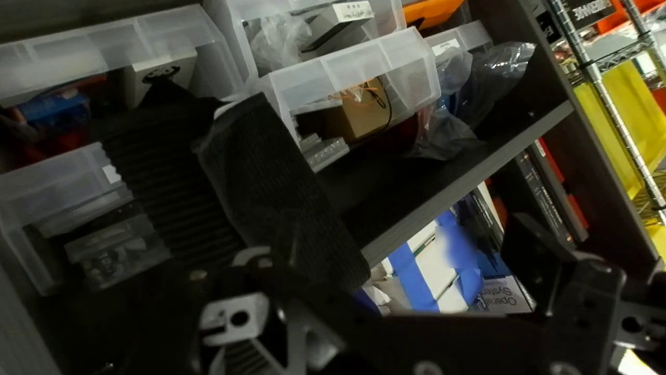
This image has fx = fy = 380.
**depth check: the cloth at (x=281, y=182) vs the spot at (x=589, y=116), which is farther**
Probably the spot at (x=589, y=116).

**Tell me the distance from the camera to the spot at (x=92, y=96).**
Its depth is about 0.496m.

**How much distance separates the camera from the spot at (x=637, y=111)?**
Roughly 0.975m from the viewpoint.

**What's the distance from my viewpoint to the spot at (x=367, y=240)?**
Looks like 0.428m.

